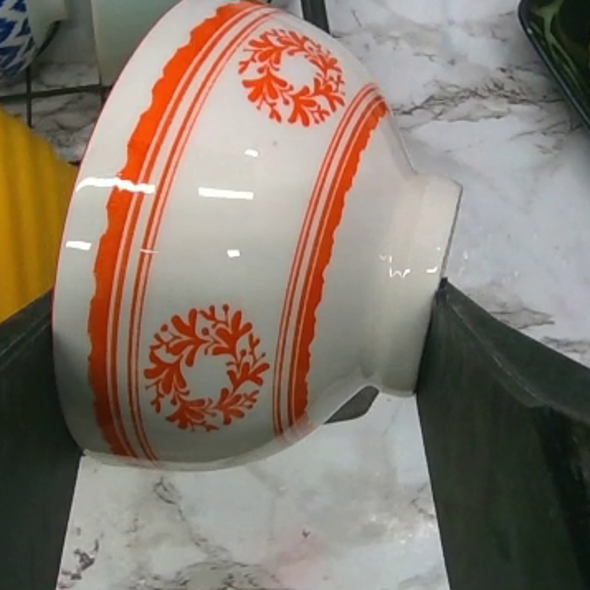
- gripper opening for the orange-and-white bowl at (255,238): 6.6 cm.
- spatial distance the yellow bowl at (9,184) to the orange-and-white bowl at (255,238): 13.6 cm.
